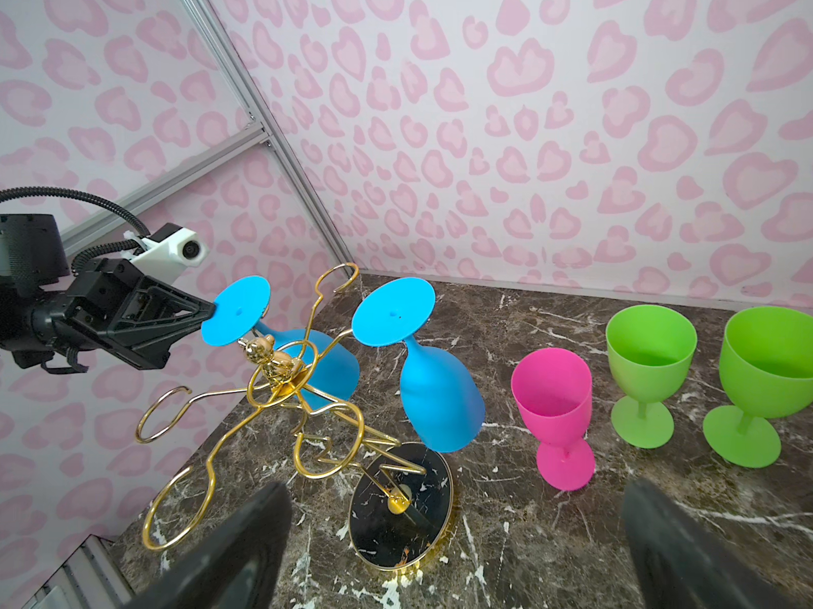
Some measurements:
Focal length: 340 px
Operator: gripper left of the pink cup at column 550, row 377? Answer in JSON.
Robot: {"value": true}
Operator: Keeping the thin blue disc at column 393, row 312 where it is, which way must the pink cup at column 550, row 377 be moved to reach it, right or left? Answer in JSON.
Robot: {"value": "left"}
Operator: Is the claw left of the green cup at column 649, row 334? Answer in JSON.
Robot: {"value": true}
